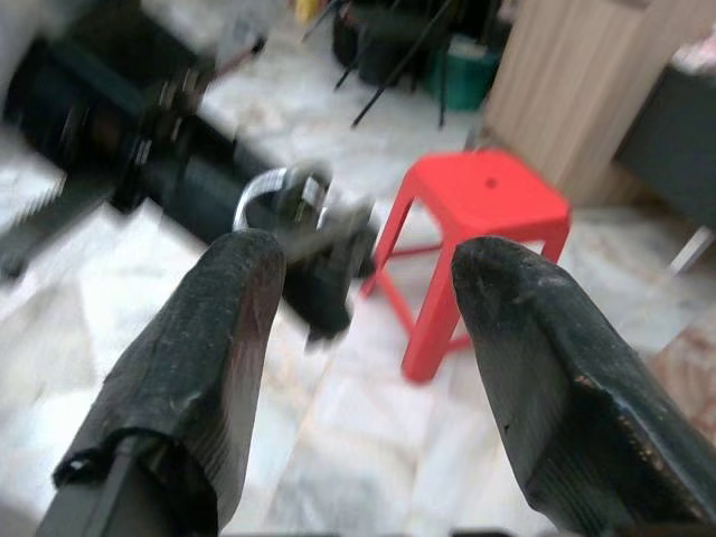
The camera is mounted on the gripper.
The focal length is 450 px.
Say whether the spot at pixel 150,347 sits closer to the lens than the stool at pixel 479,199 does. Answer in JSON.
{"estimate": true}
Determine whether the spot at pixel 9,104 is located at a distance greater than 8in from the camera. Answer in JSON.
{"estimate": false}
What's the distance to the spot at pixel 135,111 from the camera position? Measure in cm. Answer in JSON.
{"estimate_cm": 11.9}
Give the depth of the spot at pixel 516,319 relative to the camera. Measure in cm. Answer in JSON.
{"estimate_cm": 7.3}
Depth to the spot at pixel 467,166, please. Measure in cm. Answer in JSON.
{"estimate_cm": 94.3}
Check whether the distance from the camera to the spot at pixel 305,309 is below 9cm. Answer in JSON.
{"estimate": false}
